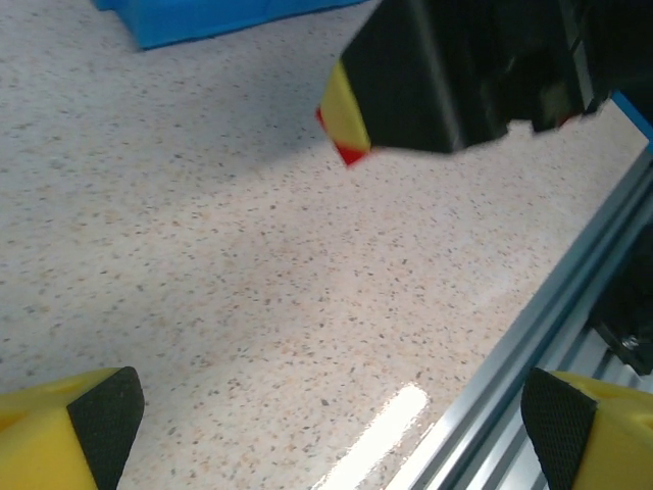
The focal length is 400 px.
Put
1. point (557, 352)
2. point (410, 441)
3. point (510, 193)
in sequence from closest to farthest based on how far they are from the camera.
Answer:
point (410, 441)
point (557, 352)
point (510, 193)

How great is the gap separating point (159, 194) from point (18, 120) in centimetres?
9.5

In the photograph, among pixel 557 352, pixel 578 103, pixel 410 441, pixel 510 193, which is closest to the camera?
pixel 578 103

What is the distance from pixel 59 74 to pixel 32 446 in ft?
0.945

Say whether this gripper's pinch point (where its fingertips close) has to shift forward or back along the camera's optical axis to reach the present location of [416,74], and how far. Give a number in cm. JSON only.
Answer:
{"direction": "forward", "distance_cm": 3.4}

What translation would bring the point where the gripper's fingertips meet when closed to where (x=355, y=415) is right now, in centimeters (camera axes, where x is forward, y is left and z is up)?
(15.9, -1.7, -7.5)

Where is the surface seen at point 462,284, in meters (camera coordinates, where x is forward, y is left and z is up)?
(0.327, -0.112, -0.033)

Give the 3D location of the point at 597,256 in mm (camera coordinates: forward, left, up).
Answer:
(413, -285, -13)

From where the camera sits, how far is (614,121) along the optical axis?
0.539 m

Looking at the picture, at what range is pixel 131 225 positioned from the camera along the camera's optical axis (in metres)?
0.246

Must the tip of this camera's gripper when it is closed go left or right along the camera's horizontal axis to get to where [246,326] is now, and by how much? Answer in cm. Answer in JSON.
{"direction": "left", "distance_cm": 5.1}

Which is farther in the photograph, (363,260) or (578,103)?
(363,260)

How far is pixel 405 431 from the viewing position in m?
0.260

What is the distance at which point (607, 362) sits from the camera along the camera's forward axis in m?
0.354

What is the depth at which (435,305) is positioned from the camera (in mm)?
308

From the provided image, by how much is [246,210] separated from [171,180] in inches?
2.11

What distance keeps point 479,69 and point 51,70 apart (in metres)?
0.281

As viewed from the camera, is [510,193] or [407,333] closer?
[407,333]

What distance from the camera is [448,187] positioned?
0.365 m

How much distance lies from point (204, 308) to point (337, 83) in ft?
0.521

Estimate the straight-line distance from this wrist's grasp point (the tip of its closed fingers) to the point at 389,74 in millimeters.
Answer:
102

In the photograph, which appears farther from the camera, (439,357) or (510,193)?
(510,193)

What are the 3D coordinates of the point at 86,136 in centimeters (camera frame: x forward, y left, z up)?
(25.8, 15.7, 7.1)

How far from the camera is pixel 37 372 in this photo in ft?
0.657

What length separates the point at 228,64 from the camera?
1.067 feet

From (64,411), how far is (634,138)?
2.263 ft

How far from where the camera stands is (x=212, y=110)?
302mm
